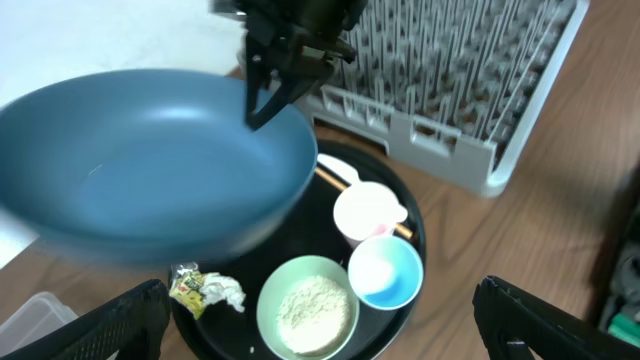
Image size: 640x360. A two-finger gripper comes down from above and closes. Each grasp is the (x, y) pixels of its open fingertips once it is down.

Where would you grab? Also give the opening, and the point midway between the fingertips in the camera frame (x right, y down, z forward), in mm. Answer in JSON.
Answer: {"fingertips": [[345, 254], [407, 233]], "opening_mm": 78, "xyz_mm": [64, 75, 383]}

